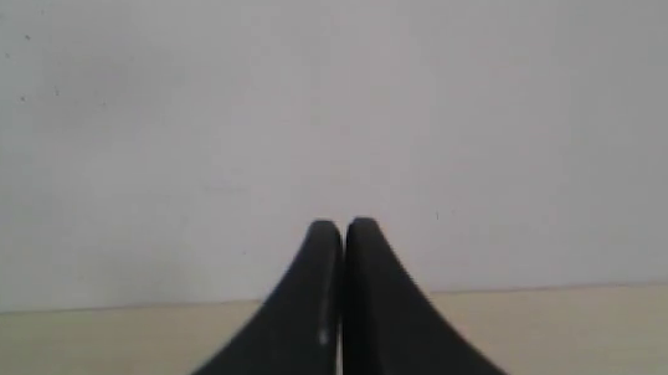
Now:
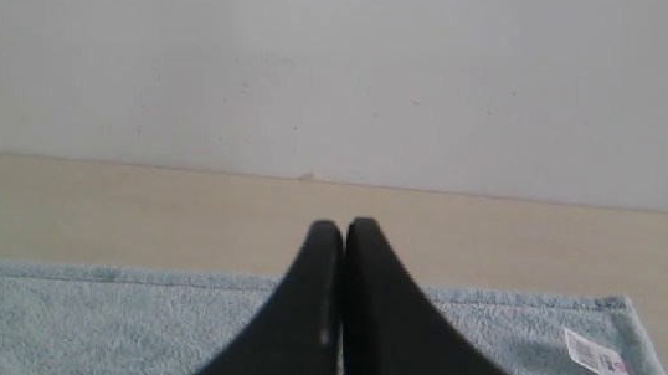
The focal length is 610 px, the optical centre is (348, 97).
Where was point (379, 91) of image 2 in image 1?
[328, 211]
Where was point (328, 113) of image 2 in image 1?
[279, 239]
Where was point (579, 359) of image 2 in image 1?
out of view
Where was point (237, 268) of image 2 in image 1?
out of view
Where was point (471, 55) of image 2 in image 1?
[414, 167]
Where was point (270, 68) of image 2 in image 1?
[211, 205]
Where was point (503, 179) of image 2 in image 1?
[465, 276]
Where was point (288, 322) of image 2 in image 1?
on the gripper
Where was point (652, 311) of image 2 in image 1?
out of view
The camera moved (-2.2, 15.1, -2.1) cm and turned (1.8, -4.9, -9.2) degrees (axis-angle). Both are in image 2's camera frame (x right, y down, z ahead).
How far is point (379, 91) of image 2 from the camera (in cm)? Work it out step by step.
Same point in image 1: (328, 211)
Lens distortion: small
Corrected for the turn = (328, 211) rotated by (-1.8, 4.9, 9.2) degrees = (360, 230)
Shift in y = 230 - 91 = 139 px
Pixels from centre = 230 - 97 = 133 px
Depth = (focal length × move down - pixels from centre × move ahead) / shift = (610 × 15.1 - 133 × (-2.1)) / 139 = (9211 - (-279.3)) / 139 = 9490.3 / 139 = 68.3 cm
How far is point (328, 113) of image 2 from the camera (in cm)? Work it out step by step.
Same point in image 1: (279, 239)
Lens distortion: small
Corrected for the turn = (279, 239) rotated by (-1.8, 4.9, 9.2) degrees = (308, 249)
Shift in y = 249 - 113 = 136 px
Pixels from centre = 249 - 97 = 152 px
Depth = (focal length × move down - pixels from centre × move ahead) / shift = (610 × 15.1 - 152 × (-2.1)) / 136 = (9211 - (-319.2)) / 136 = 9530.2 / 136 = 70.1 cm
